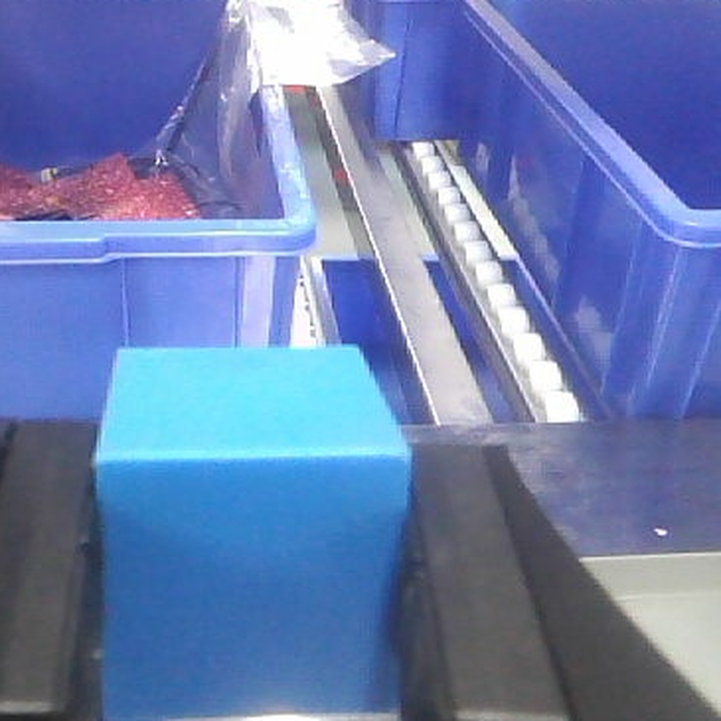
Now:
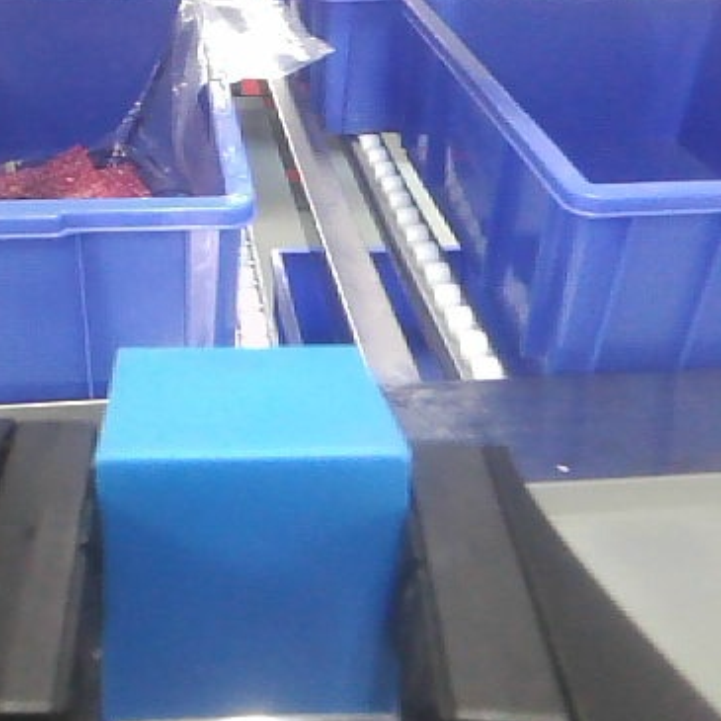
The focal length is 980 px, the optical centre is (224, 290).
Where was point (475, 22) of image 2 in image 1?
[543, 25]
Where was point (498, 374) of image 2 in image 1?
[576, 415]
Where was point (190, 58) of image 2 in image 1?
[239, 62]
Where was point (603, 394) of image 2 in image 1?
[697, 442]
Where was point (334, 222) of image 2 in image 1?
[390, 238]
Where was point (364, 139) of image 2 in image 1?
[418, 146]
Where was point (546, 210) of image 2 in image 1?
[635, 235]
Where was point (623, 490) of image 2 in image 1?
out of view
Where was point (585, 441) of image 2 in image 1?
[683, 499]
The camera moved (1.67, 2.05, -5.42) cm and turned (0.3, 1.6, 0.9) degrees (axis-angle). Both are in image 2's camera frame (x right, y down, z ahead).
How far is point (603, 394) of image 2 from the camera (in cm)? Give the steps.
In image 1: (697, 442)
Lens distortion: small
With the camera's turn undone = (697, 442) rotated by (-0.3, -1.6, -0.9) degrees = (666, 438)
Shift in x = 666 - 603 = 63 px
Pixels from centre = 666 - 224 = 442 px
Depth = (focal length * move right - pixels from centre * move ahead) / shift = (980 * 1.67 - 442 * (-5.42)) / 63 = (1636.6 - (-2395.64)) / 63 = 4032.24 / 63 = 64.0 cm
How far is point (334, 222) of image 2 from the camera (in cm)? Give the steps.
In image 1: (390, 238)
Lens distortion: small
With the camera's turn undone = (390, 238) rotated by (-0.3, -1.6, -0.9) degrees = (361, 241)
Shift in x = 361 - 334 = 27 px
Pixels from centre = 361 - 224 = 137 px
Depth = (focal length * move right - pixels from centre * move ahead) / shift = (980 * 1.67 - 137 * (-5.42)) / 27 = (1636.6 - (-742.54)) / 27 = 2379.14 / 27 = 88.1 cm
